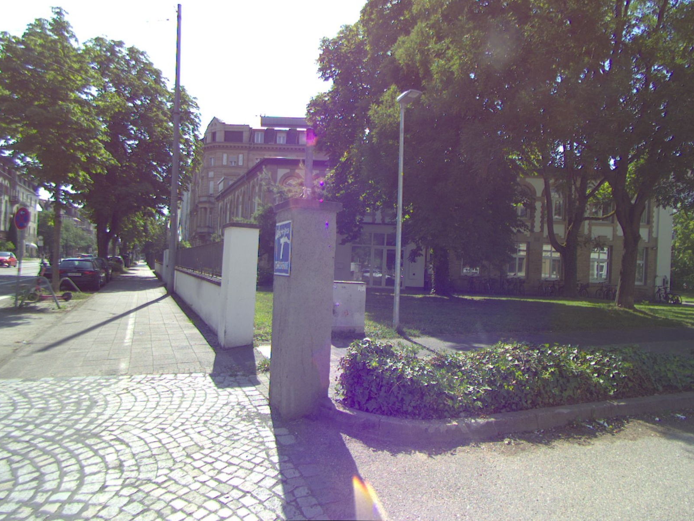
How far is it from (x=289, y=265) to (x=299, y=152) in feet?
3.61

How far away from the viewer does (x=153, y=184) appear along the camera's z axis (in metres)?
29.5

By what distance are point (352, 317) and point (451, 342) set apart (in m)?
1.88

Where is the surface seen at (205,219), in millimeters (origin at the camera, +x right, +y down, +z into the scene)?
(-18345, -5134, 54647)

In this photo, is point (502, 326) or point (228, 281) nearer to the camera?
point (228, 281)

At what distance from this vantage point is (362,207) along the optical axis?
22.6 meters

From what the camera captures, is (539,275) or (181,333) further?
(539,275)

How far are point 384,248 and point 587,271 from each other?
1310 cm

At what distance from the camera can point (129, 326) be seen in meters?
8.44

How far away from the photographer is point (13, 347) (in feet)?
20.7

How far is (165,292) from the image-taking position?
16.4 meters

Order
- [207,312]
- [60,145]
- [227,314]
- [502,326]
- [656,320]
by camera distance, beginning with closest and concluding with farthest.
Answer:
[227,314] → [207,312] → [502,326] → [656,320] → [60,145]

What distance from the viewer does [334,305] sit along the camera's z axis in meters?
8.11

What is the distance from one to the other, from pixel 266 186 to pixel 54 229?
34.0 feet

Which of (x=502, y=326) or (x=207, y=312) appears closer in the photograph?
(x=207, y=312)

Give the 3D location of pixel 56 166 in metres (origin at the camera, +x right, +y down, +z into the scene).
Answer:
(-9.65, -3.01, 13.88)

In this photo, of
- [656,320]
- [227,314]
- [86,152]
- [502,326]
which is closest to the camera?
[227,314]

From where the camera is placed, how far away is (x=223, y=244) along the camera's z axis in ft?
22.1

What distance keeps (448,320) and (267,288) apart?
6880 millimetres

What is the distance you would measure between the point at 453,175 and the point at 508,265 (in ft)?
70.6

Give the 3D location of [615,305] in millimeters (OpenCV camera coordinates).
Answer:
(8871, 1435, 14431)

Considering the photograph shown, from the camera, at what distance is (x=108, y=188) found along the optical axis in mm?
27360

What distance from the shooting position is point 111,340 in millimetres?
7019
